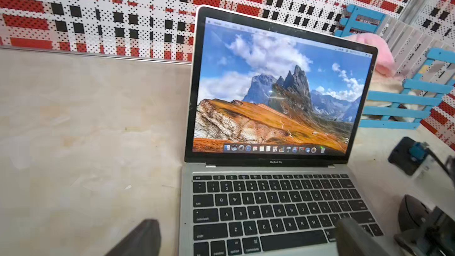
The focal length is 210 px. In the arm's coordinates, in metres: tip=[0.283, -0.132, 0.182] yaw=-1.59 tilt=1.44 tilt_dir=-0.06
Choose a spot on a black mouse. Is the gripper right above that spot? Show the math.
Black mouse: at (409, 210)
Where the gripper would land: below the image
Offset right in the image ≈ 0.322 m
Offset up in the image ≈ 0.150 m
Image right, in the arm's axes = (cos(yaw), sin(yaw)) = (cos(-1.59), sin(-1.59)) = (-0.019, -1.000)
Image up, in the arm's axes = (-sin(yaw), cos(yaw)) = (1.000, -0.019)
Move = offset right × image right + offset up × image up = 0.322 × (-0.019, -1.000) + 0.150 × (1.000, -0.019) = (0.144, -0.325) m
Goal = tip + move = (0.283, -0.132) + (0.144, -0.325) = (0.427, -0.457) m
Length of the move = √(0.144² + (-0.325)²) = 0.355 m
Lined up (within 0.02 m)? 0.355 ≥ 0.02, so no
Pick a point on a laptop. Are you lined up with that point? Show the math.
Laptop: at (280, 81)
Where the gripper would land: below the image
Offset right in the image ≈ 0.067 m
Offset up in the image ≈ 0.237 m
Image right, in the arm's axes = (cos(yaw), sin(yaw)) = (cos(-1.59), sin(-1.59)) = (-0.019, -1.000)
Image up, in the arm's axes = (-sin(yaw), cos(yaw)) = (1.000, -0.019)
Move = offset right × image right + offset up × image up = 0.067 × (-0.019, -1.000) + 0.237 × (1.000, -0.019) = (0.236, -0.072) m
Goal = tip + move = (0.283, -0.132) + (0.236, -0.072) = (0.519, -0.204) m
Length of the move = √(0.236² + (-0.072)²) = 0.247 m
Lined up (within 0.02 m)? 0.247 ≥ 0.02, so no
